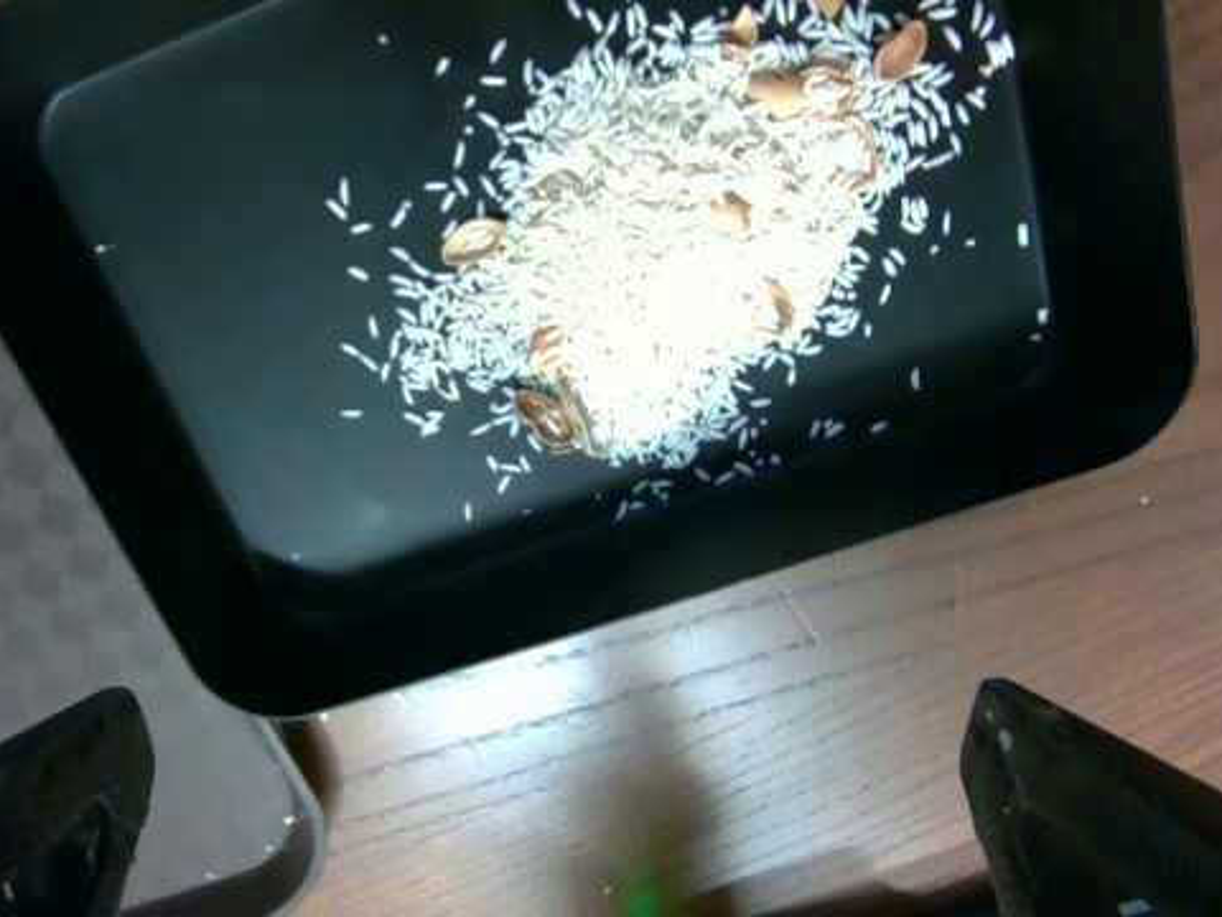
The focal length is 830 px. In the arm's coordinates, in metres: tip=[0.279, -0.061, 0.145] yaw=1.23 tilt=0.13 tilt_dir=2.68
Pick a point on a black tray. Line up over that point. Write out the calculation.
Black tray: at (131, 136)
Spot straight below the gripper: (534, 420)
Gap right in the image ≈ -0.107 m
Gap up in the image ≈ 0.079 m
Image right, in the arm's axes = (cos(yaw), sin(yaw)) = (cos(1.23), sin(1.23)) = (0.334, 0.942)
Image up, in the arm's axes = (-sin(yaw), cos(yaw)) = (-0.942, 0.334)
Move = gap right × image right + gap up × image up = -0.107 × (0.334, 0.942) + 0.079 × (-0.942, 0.334) = (-0.110, -0.074) m
Target = tip + move = (0.279, -0.061) + (-0.110, -0.074) = (0.169, -0.135) m
Distance to move = √((-0.110)² + (-0.074)²) = 0.133 m
Lined up before moving (within 0.02 m)? 0.133 ≥ 0.02, so no
